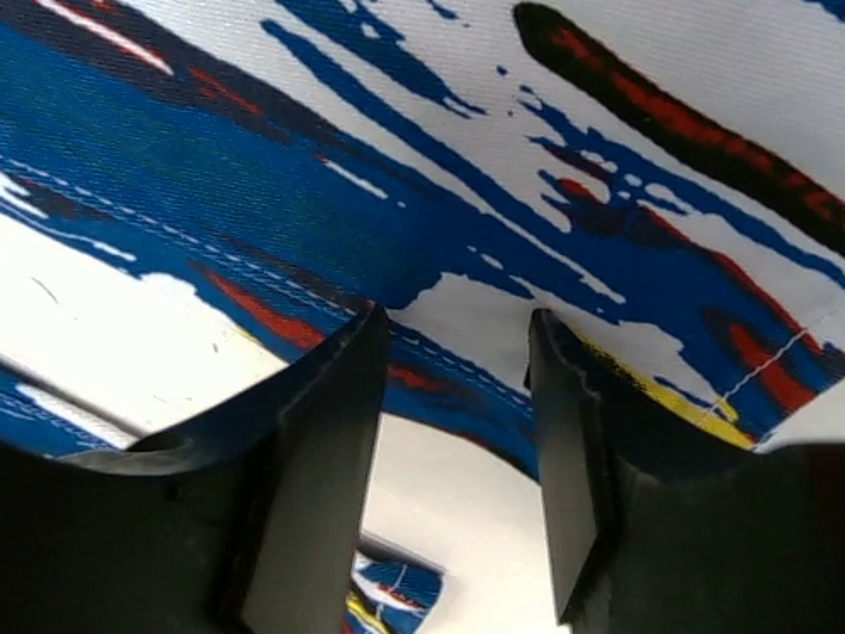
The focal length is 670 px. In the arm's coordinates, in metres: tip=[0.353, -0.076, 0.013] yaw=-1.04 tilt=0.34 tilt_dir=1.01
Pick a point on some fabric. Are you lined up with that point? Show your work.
Fabric: at (680, 92)
Where the gripper would land: (459, 324)
Error right in the picture ~ 0.039 m
Error up in the picture ~ 0.058 m
Picture right, in the arm's axes = (cos(yaw), sin(yaw)) = (cos(-1.04), sin(-1.04)) = (0.506, -0.862)
Picture up, in the arm's axes = (-sin(yaw), cos(yaw)) = (0.862, 0.506)
Move = error right * picture right + error up * picture up = 0.039 * (0.506, -0.862) + 0.058 * (0.862, 0.506) = (0.070, -0.004) m
Target = tip + move = (0.353, -0.076) + (0.070, -0.004) = (0.423, -0.080) m
Distance to move = sqrt(0.070**2 + (-0.004)**2) = 0.070 m
Lined up (within 0.02 m)? 0.070 >= 0.02, so no
